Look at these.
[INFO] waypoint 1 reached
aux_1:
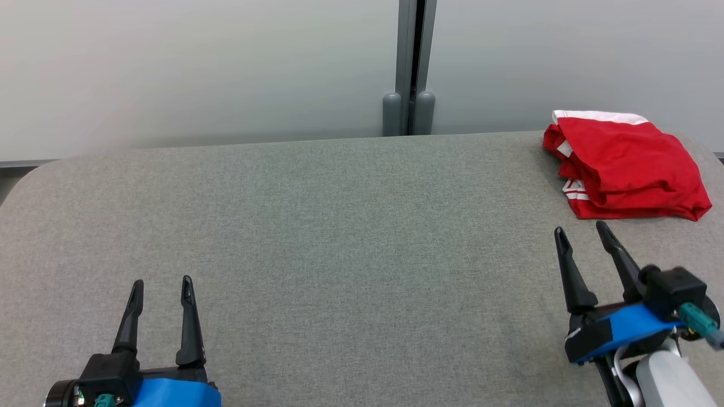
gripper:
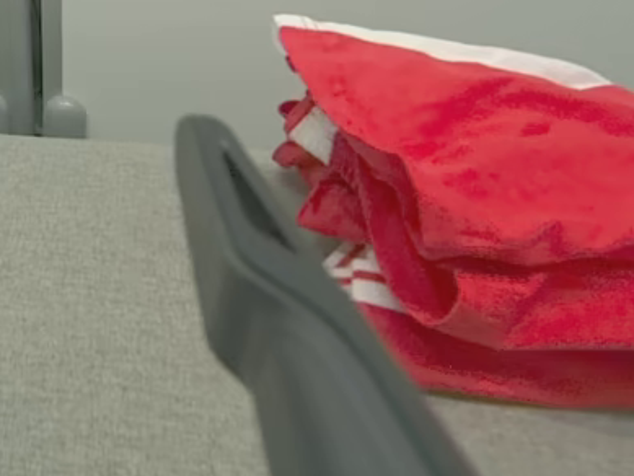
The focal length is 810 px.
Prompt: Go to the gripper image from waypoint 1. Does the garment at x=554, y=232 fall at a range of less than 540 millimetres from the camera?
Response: yes

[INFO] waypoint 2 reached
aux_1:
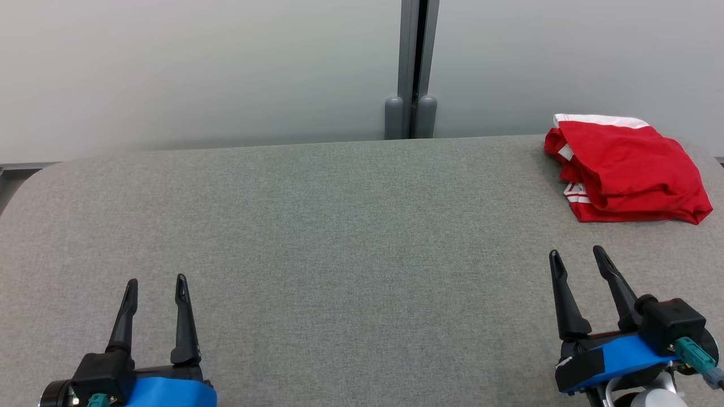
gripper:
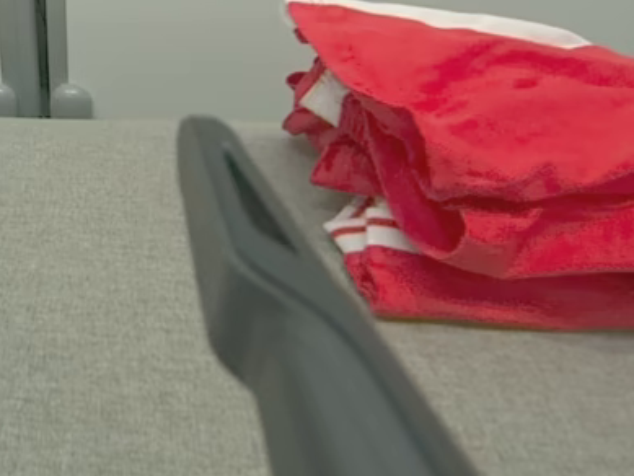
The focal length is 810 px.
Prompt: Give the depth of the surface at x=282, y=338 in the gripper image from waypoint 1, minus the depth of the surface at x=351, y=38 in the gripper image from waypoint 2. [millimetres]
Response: -272 millimetres

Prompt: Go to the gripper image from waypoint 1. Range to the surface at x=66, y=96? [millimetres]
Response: 684 millimetres

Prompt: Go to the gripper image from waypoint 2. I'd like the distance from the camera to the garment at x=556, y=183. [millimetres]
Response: 308 millimetres

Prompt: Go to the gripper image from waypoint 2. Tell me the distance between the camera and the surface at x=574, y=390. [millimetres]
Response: 316 millimetres

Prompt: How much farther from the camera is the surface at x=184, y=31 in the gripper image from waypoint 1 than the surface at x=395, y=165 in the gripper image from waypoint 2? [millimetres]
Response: 334 millimetres

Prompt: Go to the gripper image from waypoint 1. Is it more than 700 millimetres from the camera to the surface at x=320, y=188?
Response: no

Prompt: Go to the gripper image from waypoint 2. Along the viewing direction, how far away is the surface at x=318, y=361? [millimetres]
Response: 79 millimetres

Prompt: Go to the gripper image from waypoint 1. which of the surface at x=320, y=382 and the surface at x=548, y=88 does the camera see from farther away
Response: the surface at x=548, y=88

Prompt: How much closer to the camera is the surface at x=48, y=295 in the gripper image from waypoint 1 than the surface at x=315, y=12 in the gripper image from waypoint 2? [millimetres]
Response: 72 millimetres

